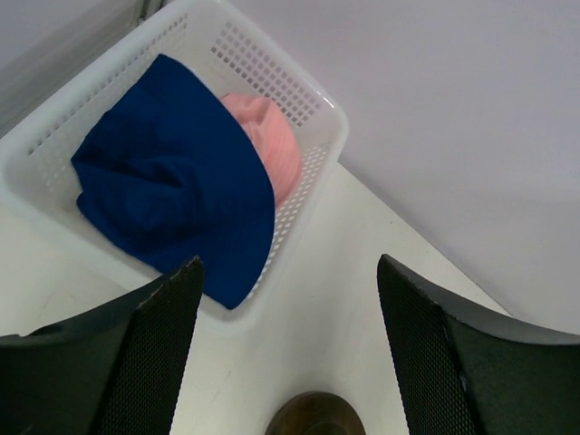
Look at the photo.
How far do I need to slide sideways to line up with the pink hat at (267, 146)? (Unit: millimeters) 28 mm left.
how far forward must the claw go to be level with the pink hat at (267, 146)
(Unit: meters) Approximately 0.268 m.
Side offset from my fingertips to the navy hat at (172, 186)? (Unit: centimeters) 11.8 cm left.
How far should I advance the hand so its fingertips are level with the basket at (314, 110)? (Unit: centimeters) Approximately 35.3 cm.
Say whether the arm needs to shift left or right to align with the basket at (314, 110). Right.
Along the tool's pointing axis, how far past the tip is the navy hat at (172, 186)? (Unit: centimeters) Approximately 17.0 cm.
